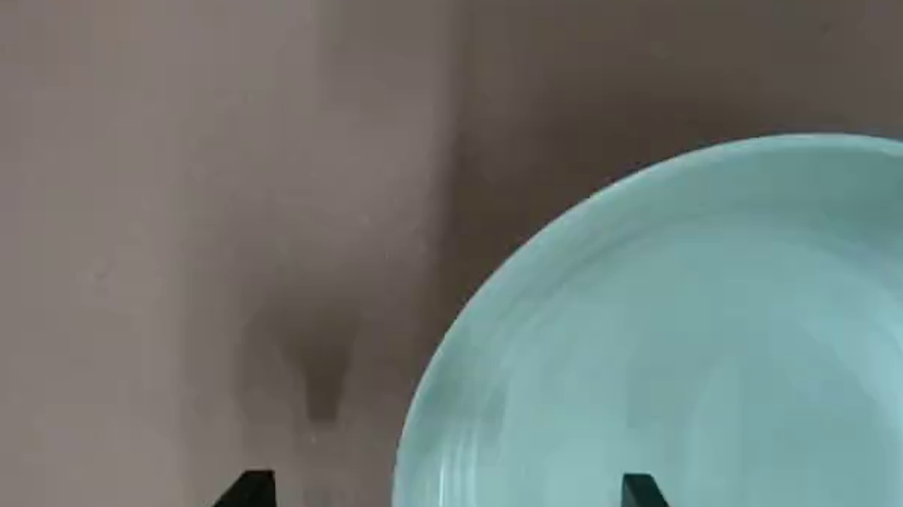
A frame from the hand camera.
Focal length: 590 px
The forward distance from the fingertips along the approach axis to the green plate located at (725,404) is 1.6 centimeters.
